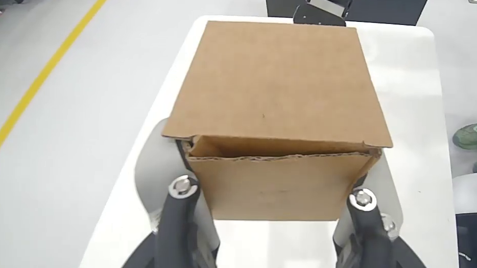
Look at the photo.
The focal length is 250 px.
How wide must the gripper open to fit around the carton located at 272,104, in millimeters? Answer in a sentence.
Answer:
The true width of the carton located at 272,104 is 82 mm.
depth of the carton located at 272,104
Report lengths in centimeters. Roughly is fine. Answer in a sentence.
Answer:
In camera coordinates, the carton located at 272,104 has a depth of 10 cm.
